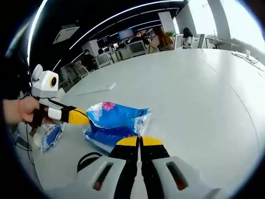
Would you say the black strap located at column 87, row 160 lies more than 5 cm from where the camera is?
Yes.

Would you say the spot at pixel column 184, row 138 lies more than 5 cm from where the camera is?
Yes.

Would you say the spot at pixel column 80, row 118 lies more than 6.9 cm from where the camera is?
Yes.

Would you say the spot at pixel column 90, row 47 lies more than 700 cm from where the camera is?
No.

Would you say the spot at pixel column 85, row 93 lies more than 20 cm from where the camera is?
Yes.

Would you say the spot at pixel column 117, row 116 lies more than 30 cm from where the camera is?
No.

